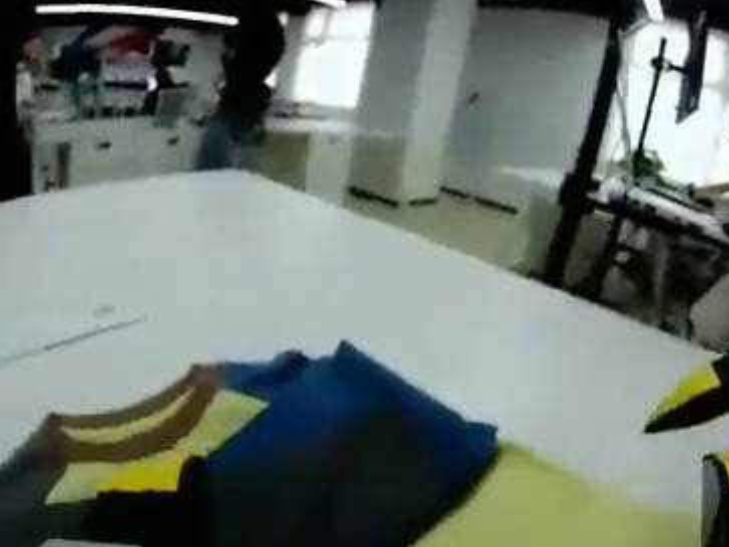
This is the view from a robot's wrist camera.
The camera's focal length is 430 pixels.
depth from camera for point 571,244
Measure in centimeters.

71 cm

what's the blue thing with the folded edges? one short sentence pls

It's a piece of blue fabric, probably part of a garment.

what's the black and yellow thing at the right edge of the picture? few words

tip of a gripper finger

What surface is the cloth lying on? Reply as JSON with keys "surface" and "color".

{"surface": "table", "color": "white"}

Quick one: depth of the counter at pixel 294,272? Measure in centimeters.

49 cm

